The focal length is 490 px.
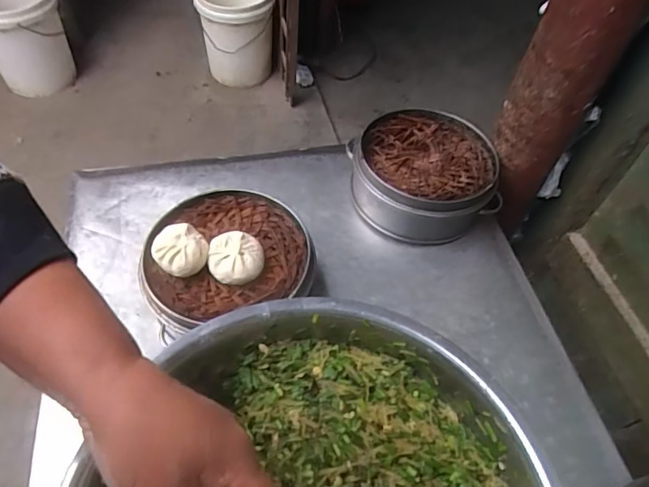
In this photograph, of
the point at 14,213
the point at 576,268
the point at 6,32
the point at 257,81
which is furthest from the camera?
the point at 257,81

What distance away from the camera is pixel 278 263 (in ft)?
1.829

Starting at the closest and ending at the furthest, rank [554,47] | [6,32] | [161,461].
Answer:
[161,461], [554,47], [6,32]

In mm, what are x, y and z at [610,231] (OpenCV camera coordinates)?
(364, -15, 626)

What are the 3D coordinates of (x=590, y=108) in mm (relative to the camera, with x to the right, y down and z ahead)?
(312, -159, 577)

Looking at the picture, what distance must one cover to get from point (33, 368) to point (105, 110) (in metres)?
1.833

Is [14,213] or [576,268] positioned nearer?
[14,213]

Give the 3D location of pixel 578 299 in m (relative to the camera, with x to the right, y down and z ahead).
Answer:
(0.360, 0.080, 0.695)

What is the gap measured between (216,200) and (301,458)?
31.0 cm

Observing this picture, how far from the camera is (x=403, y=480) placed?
41.6cm

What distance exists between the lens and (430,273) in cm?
63.6

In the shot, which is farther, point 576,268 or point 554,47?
point 576,268

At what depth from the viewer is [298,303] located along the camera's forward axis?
48.6 centimetres

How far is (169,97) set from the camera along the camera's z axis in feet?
6.320

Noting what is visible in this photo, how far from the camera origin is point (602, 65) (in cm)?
52.0

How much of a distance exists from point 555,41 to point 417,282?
1.029 ft

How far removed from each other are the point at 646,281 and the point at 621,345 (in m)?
0.099

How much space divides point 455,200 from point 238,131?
1451mm

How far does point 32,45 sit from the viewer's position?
5.386ft

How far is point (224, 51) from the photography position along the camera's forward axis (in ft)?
6.090

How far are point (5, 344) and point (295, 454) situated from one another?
27.2 cm

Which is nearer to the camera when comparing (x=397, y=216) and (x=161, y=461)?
(x=161, y=461)

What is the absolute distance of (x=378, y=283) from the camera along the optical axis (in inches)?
24.73
